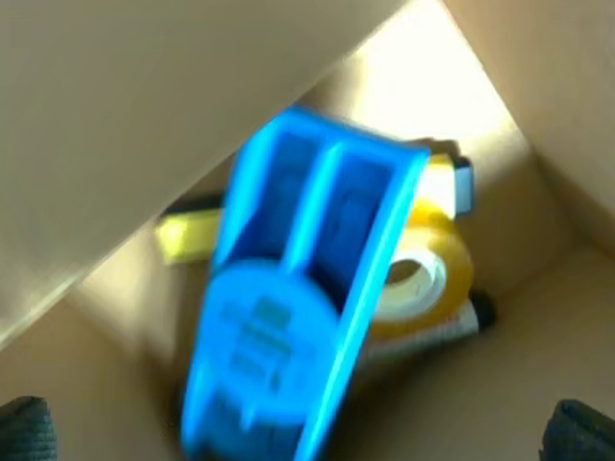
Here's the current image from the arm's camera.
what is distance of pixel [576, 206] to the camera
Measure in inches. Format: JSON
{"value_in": 7.8}
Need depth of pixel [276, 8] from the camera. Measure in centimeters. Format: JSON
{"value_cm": 9.1}
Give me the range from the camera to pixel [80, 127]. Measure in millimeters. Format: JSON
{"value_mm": 99}
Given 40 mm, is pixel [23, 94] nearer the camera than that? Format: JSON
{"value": false}
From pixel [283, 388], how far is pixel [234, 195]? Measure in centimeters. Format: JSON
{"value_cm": 6.5}
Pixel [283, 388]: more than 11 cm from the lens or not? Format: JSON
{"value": true}
